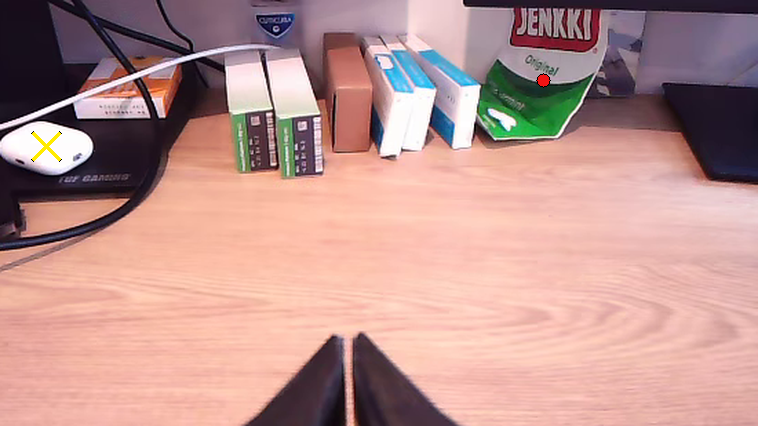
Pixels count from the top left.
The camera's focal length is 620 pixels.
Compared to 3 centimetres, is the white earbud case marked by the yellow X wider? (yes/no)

Yes

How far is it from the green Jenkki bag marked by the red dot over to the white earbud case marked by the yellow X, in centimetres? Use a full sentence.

The distance separating the green Jenkki bag marked by the red dot and the white earbud case marked by the yellow X is roughly 40.2 centimetres.

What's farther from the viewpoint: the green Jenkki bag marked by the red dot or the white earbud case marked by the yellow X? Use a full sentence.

Of the green Jenkki bag marked by the red dot and the white earbud case marked by the yellow X, the one with the larger depth is the green Jenkki bag.

